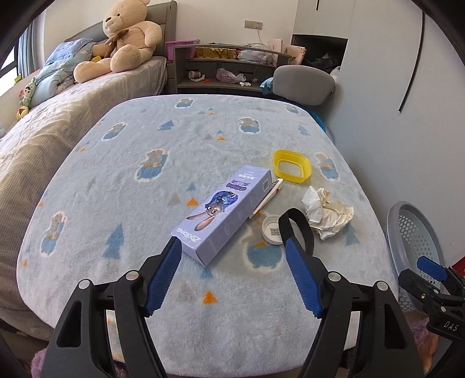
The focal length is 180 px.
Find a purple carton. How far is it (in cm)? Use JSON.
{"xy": [224, 212], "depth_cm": 19.1}
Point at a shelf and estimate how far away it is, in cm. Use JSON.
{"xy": [221, 70], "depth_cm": 109.2}
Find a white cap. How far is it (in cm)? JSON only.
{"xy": [273, 233], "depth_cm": 22.7}
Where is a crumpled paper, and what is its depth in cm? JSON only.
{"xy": [327, 214], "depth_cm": 21.2}
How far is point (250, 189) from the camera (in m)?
0.21
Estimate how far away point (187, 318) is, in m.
0.15
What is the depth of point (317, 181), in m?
0.30
